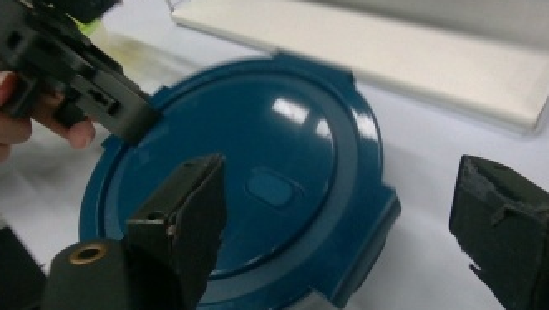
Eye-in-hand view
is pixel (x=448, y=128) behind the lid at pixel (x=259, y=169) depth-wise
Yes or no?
yes
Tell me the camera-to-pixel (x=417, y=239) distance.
approx. 198 mm
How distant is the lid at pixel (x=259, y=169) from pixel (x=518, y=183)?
approx. 106 mm
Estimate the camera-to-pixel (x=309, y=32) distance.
approx. 343 mm
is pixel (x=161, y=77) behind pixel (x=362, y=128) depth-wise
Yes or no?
yes
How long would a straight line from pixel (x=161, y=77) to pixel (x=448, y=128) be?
approx. 274 mm
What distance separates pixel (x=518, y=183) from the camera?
approx. 77 mm
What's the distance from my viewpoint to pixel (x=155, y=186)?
approx. 179 mm
